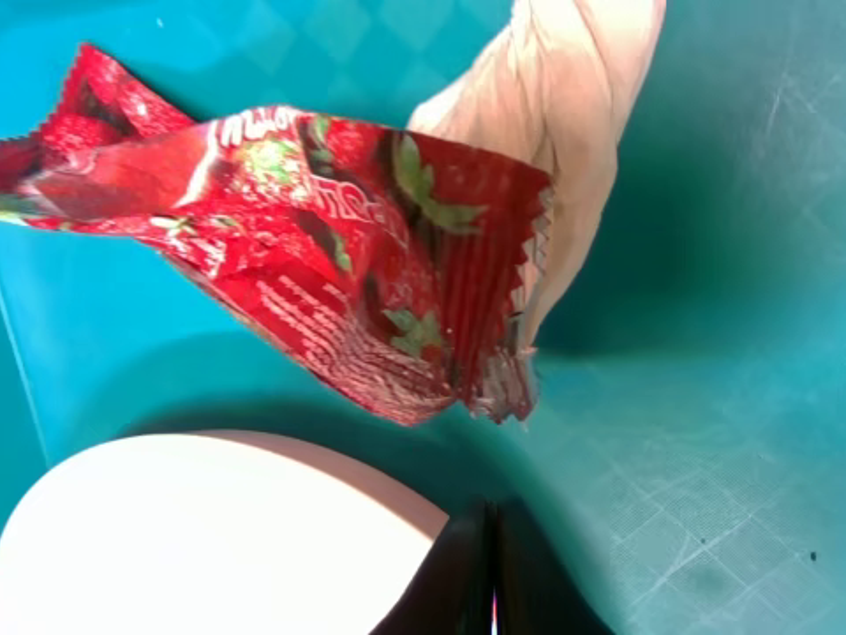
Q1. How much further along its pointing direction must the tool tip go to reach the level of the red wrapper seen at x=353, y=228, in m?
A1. 0.017 m

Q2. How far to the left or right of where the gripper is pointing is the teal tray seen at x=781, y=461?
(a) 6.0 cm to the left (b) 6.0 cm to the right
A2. (b) 6.0 cm to the right

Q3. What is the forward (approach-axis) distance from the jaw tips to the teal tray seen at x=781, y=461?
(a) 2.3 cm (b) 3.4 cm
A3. (a) 2.3 cm

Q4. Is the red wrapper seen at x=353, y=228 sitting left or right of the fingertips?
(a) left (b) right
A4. (a) left

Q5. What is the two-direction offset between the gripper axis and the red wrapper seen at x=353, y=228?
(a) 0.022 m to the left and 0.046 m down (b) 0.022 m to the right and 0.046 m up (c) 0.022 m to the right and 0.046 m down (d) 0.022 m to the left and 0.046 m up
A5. (d) 0.022 m to the left and 0.046 m up

